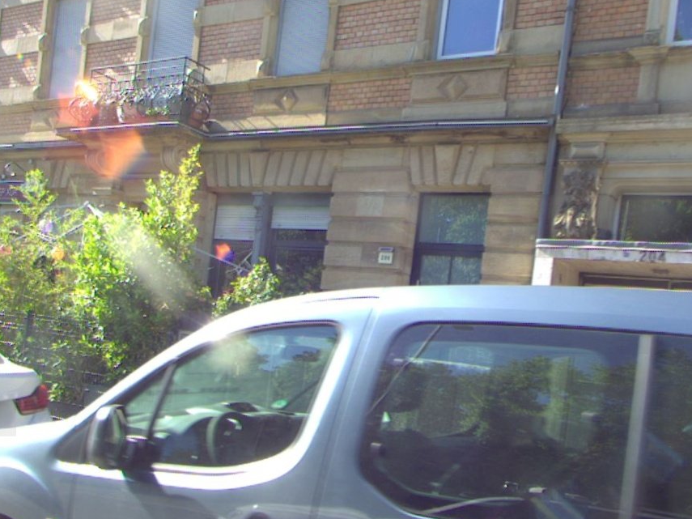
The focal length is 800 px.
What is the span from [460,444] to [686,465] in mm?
727

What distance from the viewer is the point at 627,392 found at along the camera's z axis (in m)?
2.08

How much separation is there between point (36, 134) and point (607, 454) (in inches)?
611

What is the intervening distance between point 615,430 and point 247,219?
37.6ft

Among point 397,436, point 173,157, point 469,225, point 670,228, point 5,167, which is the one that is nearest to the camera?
point 397,436

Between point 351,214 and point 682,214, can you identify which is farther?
point 682,214

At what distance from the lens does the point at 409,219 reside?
11363 mm

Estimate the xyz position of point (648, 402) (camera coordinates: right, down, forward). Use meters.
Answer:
(0.77, 0.35, 2.03)

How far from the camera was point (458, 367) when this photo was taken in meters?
2.15

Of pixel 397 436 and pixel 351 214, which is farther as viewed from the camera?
pixel 351 214

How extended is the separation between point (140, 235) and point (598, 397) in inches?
292

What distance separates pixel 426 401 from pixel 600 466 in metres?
0.51

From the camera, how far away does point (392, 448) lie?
2.41 metres

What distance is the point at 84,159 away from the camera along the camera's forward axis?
15.0m

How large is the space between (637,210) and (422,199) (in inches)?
133

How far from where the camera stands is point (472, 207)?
36.8 ft

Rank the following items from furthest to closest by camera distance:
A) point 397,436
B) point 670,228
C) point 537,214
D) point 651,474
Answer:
point 670,228, point 537,214, point 397,436, point 651,474

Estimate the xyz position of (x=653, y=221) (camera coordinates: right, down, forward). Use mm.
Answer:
(5009, -570, 13313)

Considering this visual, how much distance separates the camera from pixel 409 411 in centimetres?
230

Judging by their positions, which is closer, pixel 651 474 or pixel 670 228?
pixel 651 474

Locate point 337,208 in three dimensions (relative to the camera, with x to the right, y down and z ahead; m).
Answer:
(-0.12, -0.70, 11.85)

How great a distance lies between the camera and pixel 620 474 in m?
1.98

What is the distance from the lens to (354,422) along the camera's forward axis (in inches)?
93.2
